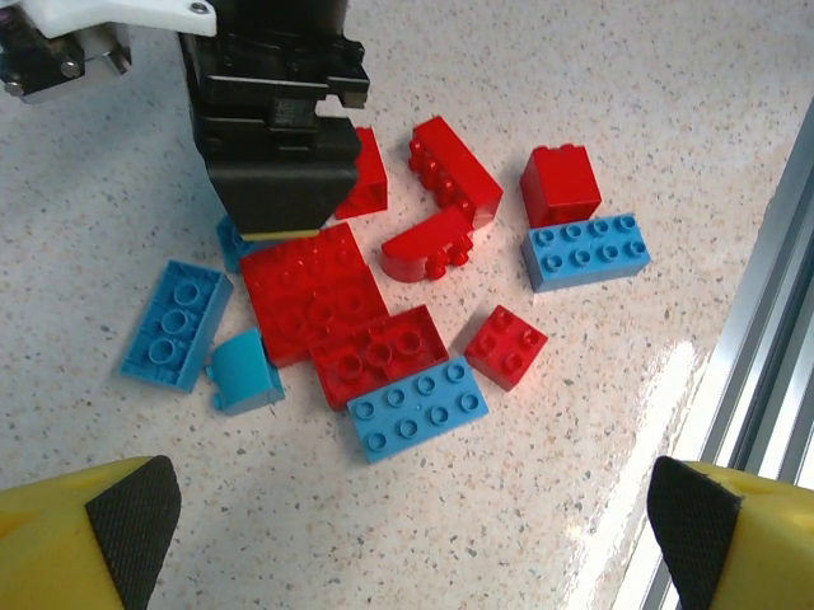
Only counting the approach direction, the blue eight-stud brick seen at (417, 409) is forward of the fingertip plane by 12.3 cm.
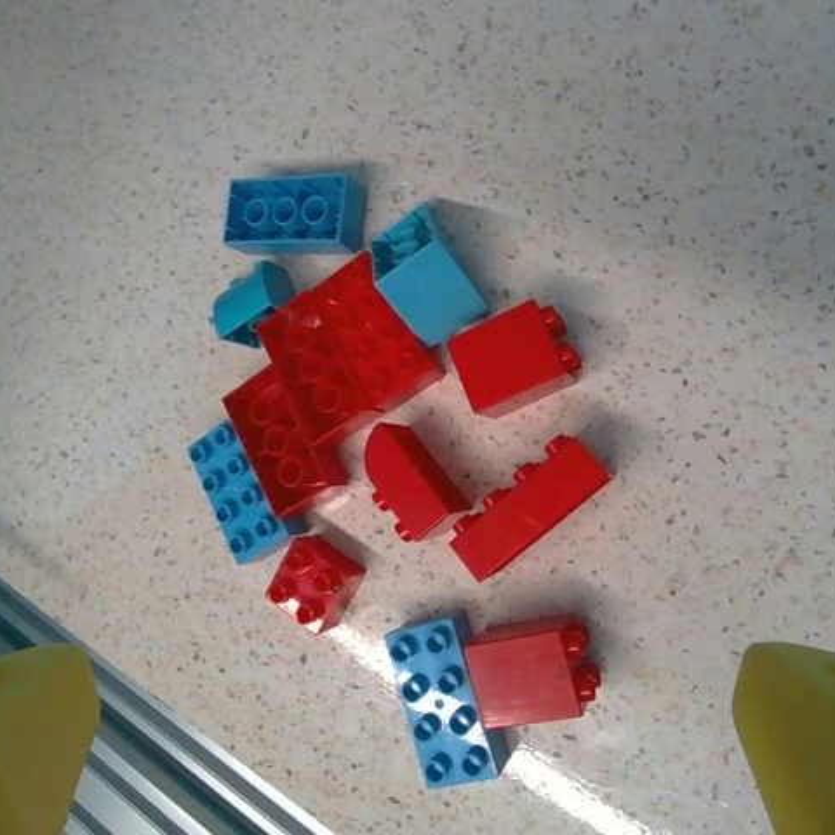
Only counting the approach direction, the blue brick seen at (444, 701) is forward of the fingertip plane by 12.7 cm.
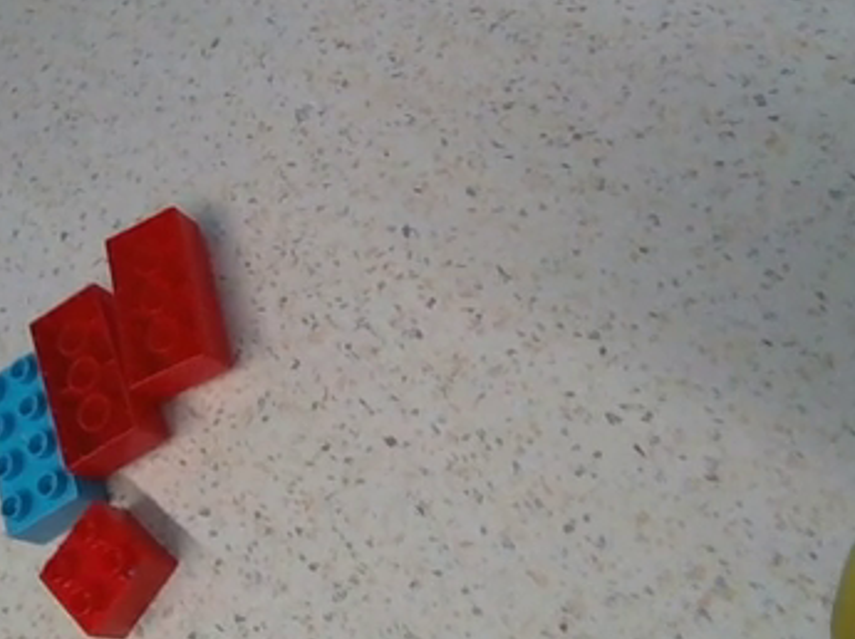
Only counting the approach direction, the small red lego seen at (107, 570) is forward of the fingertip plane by 16.2 cm.
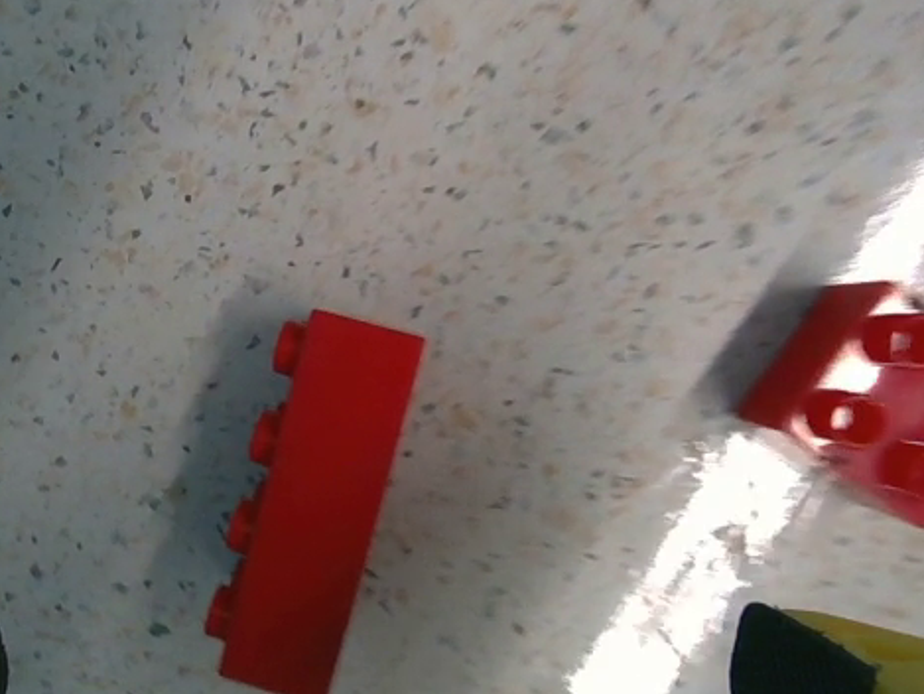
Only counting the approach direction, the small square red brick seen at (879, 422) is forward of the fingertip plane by 4.2 cm.
